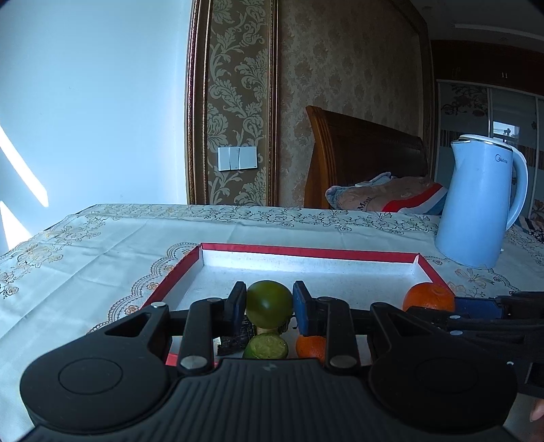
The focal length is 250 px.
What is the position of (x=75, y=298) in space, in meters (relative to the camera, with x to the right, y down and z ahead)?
(-0.250, 0.093, 0.248)

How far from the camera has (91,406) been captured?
0.117 ft

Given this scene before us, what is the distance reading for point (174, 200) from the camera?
2.910ft

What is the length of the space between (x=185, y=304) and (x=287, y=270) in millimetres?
143

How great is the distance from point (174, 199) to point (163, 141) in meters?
0.22

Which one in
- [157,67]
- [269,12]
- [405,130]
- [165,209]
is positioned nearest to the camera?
[165,209]

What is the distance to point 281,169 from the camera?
1188 mm

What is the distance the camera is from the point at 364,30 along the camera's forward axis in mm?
1343

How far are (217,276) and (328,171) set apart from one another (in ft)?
3.25

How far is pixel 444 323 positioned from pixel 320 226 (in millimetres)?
407

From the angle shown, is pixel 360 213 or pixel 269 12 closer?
pixel 360 213

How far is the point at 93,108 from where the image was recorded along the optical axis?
634 mm

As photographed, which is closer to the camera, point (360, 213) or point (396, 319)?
point (396, 319)

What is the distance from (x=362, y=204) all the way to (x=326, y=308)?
1.01 metres

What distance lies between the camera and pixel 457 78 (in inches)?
89.92

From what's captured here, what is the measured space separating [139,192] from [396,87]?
2.13m

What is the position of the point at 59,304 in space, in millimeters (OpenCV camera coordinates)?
(-266, 100, 229)

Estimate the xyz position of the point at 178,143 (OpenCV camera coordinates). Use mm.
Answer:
(-319, -291, 827)

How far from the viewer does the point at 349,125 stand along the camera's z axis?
1.33m

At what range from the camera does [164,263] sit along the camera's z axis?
357 millimetres

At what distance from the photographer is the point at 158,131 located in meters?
0.79

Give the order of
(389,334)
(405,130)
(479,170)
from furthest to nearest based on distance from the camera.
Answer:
(405,130), (479,170), (389,334)

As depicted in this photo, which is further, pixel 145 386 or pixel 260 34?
pixel 260 34
